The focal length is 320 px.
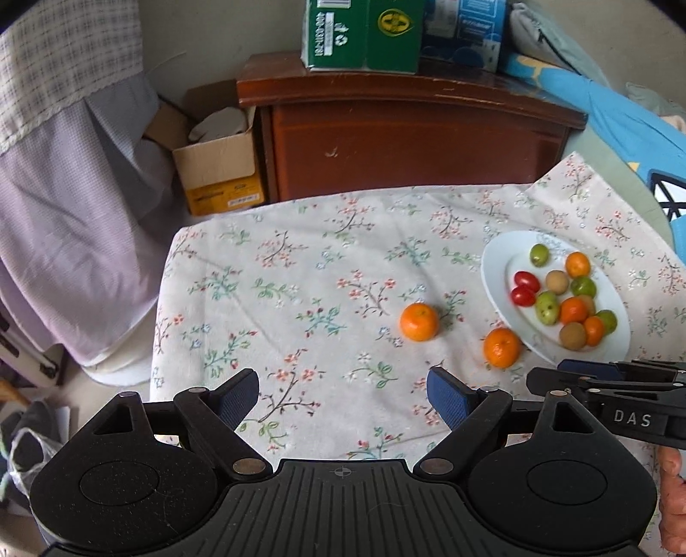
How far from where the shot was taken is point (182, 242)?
332mm

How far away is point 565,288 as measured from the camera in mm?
283

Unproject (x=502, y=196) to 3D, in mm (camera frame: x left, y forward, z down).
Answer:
(-235, 419, -148)

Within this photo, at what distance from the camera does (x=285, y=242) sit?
13.51 inches

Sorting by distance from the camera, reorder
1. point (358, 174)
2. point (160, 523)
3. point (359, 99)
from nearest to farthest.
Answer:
point (160, 523) → point (359, 99) → point (358, 174)

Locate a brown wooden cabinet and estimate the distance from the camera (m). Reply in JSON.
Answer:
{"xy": [411, 142], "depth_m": 0.349}

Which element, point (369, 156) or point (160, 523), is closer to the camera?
point (160, 523)

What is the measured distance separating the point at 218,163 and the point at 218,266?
0.692ft

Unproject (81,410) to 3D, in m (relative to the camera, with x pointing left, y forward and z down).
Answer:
(0.579, 0.493, 0.251)

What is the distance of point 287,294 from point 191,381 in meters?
0.120

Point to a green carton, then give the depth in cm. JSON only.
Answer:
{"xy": [365, 34], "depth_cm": 23.3}

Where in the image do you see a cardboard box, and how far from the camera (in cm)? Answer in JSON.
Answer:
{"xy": [214, 167], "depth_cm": 43.0}

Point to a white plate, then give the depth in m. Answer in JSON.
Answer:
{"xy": [492, 274], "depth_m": 0.303}

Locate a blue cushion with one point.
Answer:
(621, 112)

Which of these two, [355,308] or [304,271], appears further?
[304,271]

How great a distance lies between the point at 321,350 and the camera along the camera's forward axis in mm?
258

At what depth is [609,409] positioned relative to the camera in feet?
0.359

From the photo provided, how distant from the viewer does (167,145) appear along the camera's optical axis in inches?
15.81

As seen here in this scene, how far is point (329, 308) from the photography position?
28.8cm

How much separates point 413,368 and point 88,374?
2.304 ft

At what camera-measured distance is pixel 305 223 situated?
0.362 meters

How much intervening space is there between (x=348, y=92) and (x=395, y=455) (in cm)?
32.5
